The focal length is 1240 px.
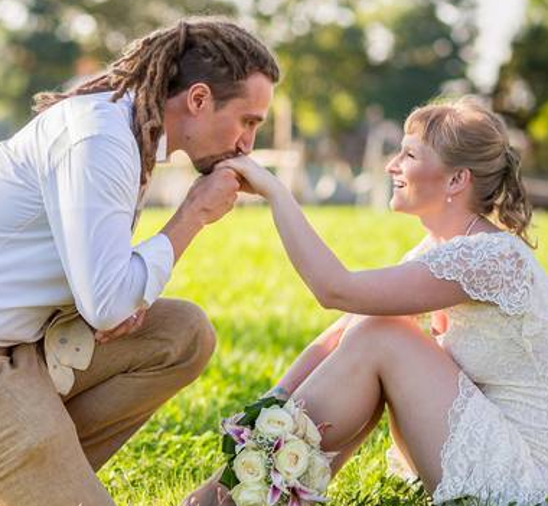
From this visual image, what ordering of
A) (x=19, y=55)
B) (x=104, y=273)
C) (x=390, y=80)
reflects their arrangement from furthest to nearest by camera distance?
1. (x=390, y=80)
2. (x=19, y=55)
3. (x=104, y=273)

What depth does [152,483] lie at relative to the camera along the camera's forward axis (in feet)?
13.8

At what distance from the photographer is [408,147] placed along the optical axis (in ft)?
12.4

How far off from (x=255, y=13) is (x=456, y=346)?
45608mm

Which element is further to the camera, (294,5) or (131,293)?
(294,5)

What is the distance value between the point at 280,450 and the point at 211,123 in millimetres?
938

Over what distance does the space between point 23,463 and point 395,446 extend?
4.06ft

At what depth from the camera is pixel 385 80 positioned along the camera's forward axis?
55.1 meters

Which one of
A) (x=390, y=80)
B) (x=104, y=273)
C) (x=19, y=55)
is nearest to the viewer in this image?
(x=104, y=273)

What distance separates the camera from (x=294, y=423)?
11.4 feet

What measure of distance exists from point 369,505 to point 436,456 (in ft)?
1.16

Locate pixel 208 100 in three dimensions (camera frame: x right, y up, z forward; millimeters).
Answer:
(-186, 434, 3504)

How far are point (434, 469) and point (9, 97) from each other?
4523 centimetres

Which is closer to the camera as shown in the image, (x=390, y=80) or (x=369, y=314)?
(x=369, y=314)

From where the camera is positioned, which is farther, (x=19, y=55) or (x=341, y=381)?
(x=19, y=55)

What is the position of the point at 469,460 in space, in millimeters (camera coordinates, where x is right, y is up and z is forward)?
(543, -577, 3516)

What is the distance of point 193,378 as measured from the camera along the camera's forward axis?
3.90m

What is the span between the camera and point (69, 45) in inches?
1857

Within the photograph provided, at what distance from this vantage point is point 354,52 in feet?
162

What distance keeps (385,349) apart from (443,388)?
20cm

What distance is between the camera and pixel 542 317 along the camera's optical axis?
365 cm

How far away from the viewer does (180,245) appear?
11.5 feet

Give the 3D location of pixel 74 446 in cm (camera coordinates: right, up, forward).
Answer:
(-54, -52, 338)
